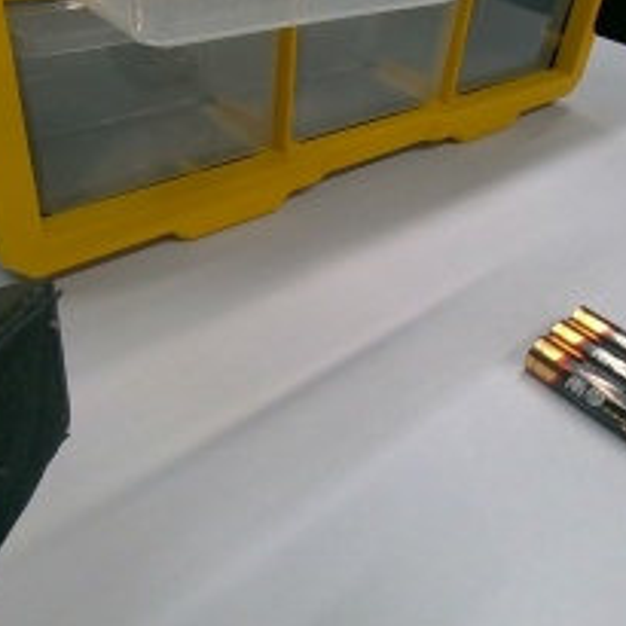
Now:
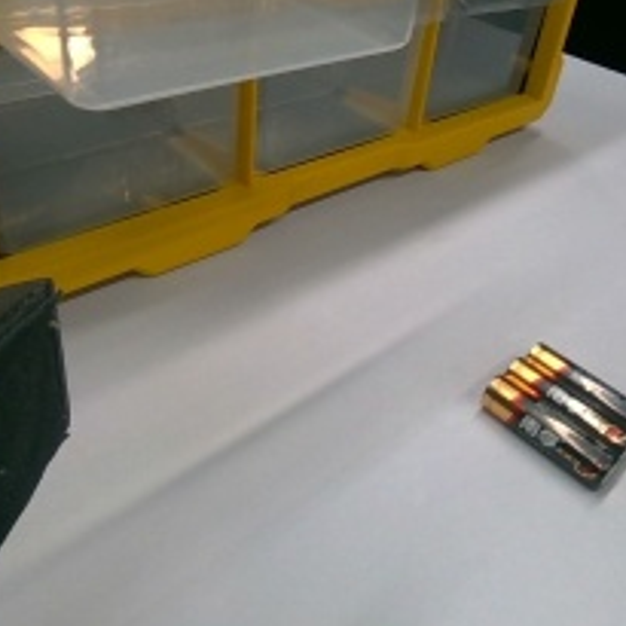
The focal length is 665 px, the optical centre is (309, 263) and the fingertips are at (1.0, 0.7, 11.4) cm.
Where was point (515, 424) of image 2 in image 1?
[559, 384]
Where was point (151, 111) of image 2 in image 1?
[186, 81]
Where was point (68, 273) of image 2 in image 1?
[106, 234]
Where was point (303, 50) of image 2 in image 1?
[354, 0]
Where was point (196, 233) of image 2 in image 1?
[232, 199]
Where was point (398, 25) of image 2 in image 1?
out of view
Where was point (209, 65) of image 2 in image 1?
[268, 10]
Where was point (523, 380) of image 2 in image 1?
[567, 341]
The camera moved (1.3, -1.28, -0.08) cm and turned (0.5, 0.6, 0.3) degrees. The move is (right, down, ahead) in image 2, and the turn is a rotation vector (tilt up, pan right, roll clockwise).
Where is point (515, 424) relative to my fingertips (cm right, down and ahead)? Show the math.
Same point in image 1: (559, 384)
Lens distortion: small
Without the rotation = (559, 384) rotated by (-0.5, -0.6, -0.3) degrees = (552, 388)
Shift in x = 552 - 515 = 37 px
Pixels from centre = 552 - 309 = 243 px
Depth = (focal length · move right - pixels from centre · move ahead) / shift = (665 · 1.3 - 243 · (-0.08)) / 37 = (864.5 - (-19.44)) / 37 = 883.94 / 37 = 23.9 cm
Right of the camera = (x - centre x) · depth / focal length = (515 - 309) · 23.9 / 665 = 7.4 cm
Down from the camera = (y - centre y) · depth / focal length = (424 - 263) · 23.9 / 665 = 5.8 cm
From the fingertips = (right, down, depth) - fingertips = (7.4, 5.8, 23.9) - (1.0, 0.7, 11.4) = (6.4, 5.1, 12.5) cm
Between the fingers? no
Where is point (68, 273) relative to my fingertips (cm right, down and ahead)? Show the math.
Same point in image 1: (106, 234)
Lens distortion: small
Without the rotation = (106, 234) rotated by (-0.5, -0.6, -0.3) degrees = (98, 241)
Shift in y = 241 - 273 = -32 px
Pixels from centre = 241 - 263 = -22 px
Depth = (focal length · move down - pixels from centre · move ahead) / shift = (665 · (-1.28) - (-22) · (-0.08)) / (-32) = (-851.2 - 1.76) / (-32) = -852.96 / (-32) = 26.7 cm
Right of the camera = (x - centre x) · depth / focal length = (68 - 309) · 26.7 / 665 = -9.7 cm
Down from the camera = (y - centre y) · depth / focal length = (273 - 263) · 26.7 / 665 = 0.4 cm
From the fingertips = (right, down, depth) - fingertips = (-9.7, 0.4, 26.7) - (1.0, 0.7, 11.4) = (-10.7, -0.3, 15.3) cm
Between the fingers? no
